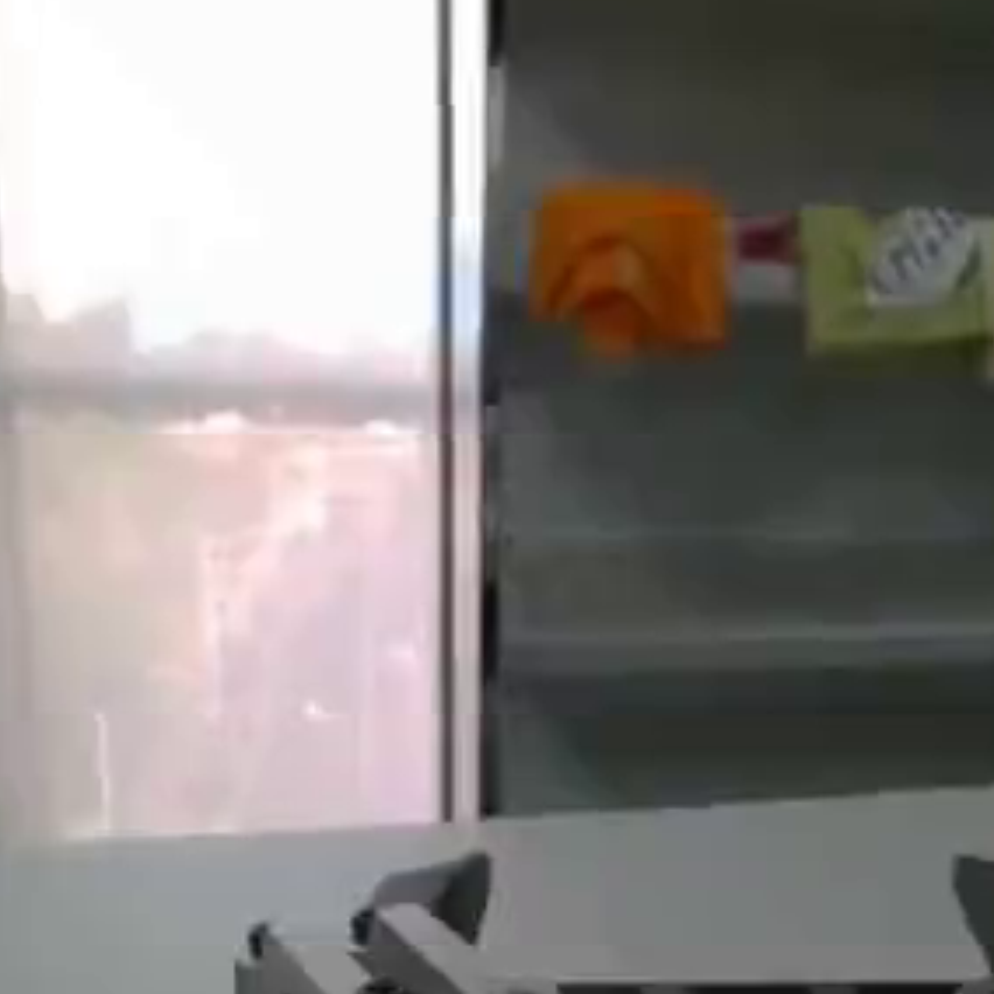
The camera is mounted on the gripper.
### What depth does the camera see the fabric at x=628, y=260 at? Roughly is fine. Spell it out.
one hundred five centimetres

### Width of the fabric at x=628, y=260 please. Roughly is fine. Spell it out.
eighteen centimetres

